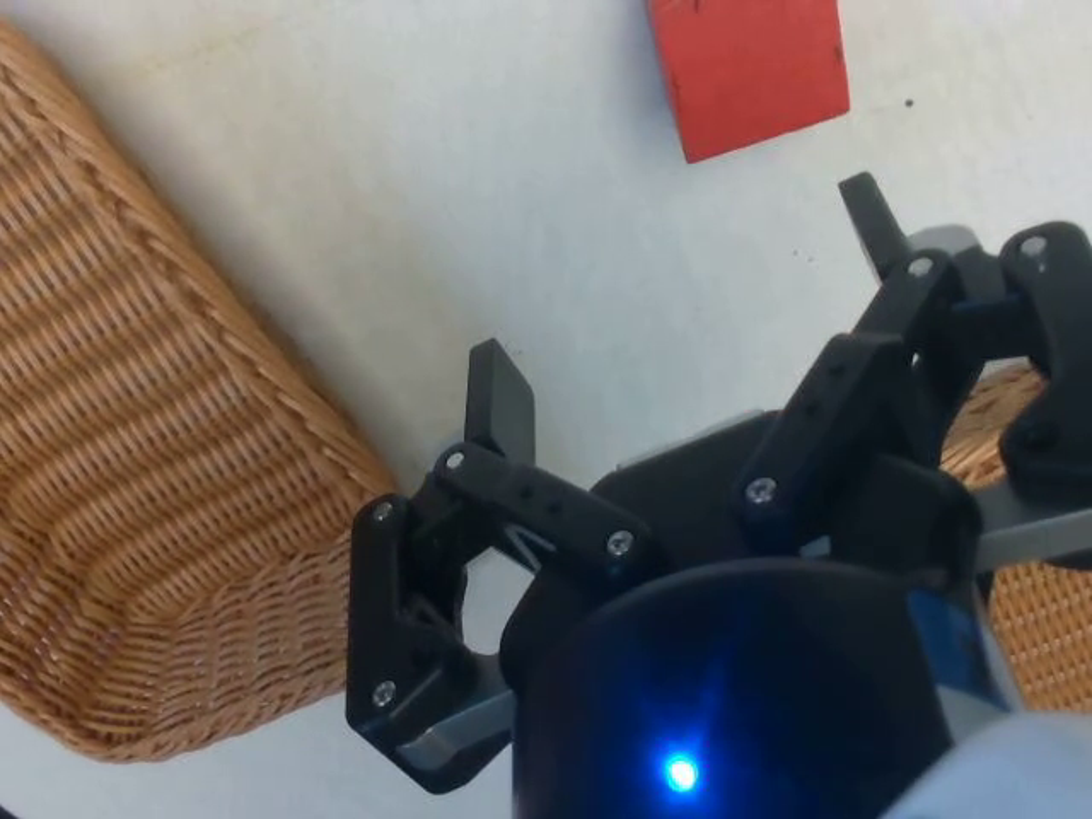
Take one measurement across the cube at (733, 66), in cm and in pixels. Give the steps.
Real span ≈ 5.0 cm
Endpoints: (665, 83), (842, 41)
Span in pixels = √((842 − 665)² + (83 − 41)²) = 182 px
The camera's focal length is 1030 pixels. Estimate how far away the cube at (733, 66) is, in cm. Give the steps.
Depth = focal length × real span ÷ span in pixels = 1030 × 5.0 ÷ 182 = 28.3 cm
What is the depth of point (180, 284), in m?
0.318
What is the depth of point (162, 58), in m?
0.341
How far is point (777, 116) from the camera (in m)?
0.306
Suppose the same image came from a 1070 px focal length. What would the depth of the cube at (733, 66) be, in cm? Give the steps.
Depth = focal length × real span ÷ span in pixels = 1070 × 5.0 ÷ 182 = 29.4 cm
